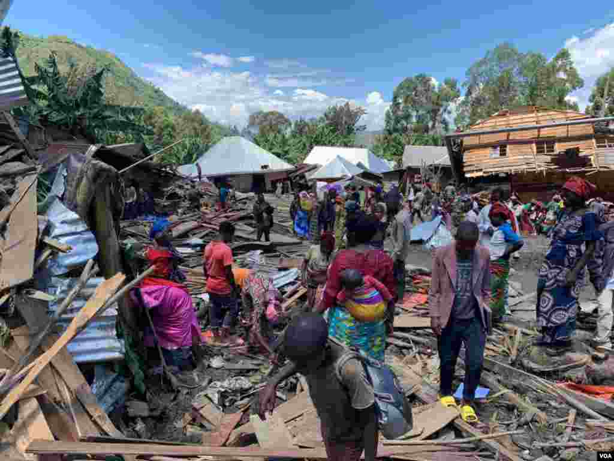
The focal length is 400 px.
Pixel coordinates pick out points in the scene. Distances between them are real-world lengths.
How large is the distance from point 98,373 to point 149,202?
1371 centimetres

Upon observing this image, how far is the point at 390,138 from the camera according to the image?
45625 mm

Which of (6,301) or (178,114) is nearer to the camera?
(6,301)

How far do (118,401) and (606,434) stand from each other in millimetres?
4211

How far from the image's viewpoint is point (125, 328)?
394 centimetres

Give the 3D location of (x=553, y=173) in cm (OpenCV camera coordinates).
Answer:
(1141, -263, 1847)

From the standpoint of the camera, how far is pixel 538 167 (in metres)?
18.7

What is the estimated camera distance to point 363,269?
3.16 metres

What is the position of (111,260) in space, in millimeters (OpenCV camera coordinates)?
(-1947, 295, 3963)

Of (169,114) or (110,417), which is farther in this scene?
(169,114)

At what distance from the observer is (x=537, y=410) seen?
3785 millimetres

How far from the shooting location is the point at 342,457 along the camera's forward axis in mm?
2191

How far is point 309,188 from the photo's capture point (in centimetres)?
2056

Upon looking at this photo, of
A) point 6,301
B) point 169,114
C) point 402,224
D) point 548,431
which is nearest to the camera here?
point 6,301

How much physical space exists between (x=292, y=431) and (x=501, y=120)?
2564cm

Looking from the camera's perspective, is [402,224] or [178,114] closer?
[402,224]

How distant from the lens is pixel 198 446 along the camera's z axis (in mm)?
2762

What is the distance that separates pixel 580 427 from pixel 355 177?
41.4ft

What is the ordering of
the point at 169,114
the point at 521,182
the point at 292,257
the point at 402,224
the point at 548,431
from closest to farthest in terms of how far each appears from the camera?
the point at 548,431
the point at 402,224
the point at 292,257
the point at 521,182
the point at 169,114

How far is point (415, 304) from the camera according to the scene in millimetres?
6598

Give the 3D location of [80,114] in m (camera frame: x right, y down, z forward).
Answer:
(-6.91, -3.51, 12.12)

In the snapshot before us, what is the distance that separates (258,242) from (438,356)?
6685mm

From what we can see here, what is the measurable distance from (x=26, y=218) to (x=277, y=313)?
2.79 metres
